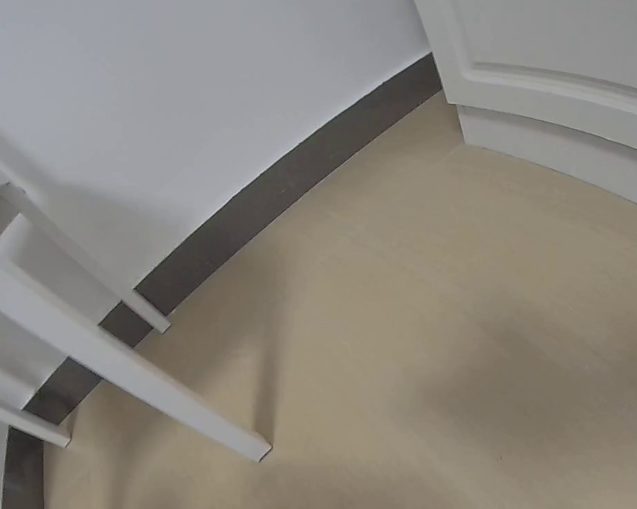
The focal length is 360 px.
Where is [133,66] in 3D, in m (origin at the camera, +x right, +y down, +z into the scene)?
(-0.274, -0.310, 0.508)

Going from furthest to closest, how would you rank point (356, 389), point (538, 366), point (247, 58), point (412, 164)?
point (412, 164), point (247, 58), point (356, 389), point (538, 366)

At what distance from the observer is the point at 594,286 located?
0.358m

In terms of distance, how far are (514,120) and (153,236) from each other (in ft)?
2.046

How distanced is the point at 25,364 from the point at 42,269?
20.7 centimetres

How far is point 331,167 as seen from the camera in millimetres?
768

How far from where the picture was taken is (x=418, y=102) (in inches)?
32.53

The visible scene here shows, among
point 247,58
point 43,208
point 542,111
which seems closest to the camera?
point 542,111

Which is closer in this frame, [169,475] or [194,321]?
[169,475]

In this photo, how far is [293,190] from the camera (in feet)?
2.428

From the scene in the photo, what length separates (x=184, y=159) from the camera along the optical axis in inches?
23.99

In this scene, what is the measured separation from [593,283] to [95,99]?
2.351 ft

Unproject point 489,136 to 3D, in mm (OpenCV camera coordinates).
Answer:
(286, -208, 587)

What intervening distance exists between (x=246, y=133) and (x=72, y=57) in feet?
1.034

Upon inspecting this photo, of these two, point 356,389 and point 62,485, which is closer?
point 356,389

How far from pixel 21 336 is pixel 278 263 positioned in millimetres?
511

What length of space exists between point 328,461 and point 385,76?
750mm

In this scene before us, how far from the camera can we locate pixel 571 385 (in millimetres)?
296

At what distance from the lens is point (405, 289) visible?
1.538 ft

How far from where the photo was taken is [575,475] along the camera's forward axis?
237 mm

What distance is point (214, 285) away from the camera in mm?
671

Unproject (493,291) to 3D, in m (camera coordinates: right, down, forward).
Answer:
(0.210, 0.037, 0.410)

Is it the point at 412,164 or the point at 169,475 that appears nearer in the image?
the point at 169,475
